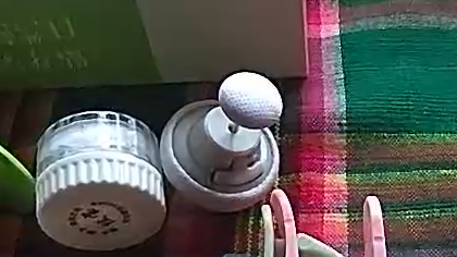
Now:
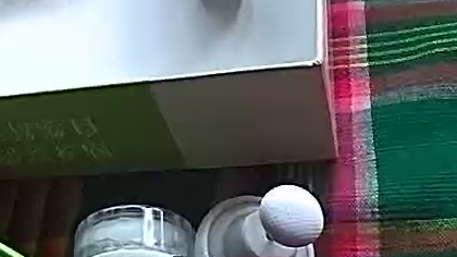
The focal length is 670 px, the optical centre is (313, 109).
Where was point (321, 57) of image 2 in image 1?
out of view
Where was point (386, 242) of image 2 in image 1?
[353, 152]
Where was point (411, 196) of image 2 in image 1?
[378, 111]
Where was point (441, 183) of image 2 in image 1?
[407, 102]
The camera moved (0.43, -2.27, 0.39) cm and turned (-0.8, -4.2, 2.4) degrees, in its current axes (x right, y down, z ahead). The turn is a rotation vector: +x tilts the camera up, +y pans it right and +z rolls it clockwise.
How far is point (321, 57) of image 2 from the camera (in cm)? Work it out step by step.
In image 1: out of view, so can't triangulate
Estimated depth ≈ 13.8 cm
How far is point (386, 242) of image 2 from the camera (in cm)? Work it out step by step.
In image 1: (353, 152)
Lens distortion: small
Corrected for the turn = (353, 152) rotated by (0.8, 4.2, -2.4) degrees = (404, 140)
Parallax in y = 140 − 242 = -102 px
Pixels from centre = 140 − 109 = 31 px
Depth = (focal length × move down − pixels from centre × move ahead) ÷ parallax = (670 × (-2.27) − 31 × 0.39) ÷ (-102) = (-1520.9 − 12.09) ÷ (-102) = -1532.99 ÷ (-102) = 15.0 cm
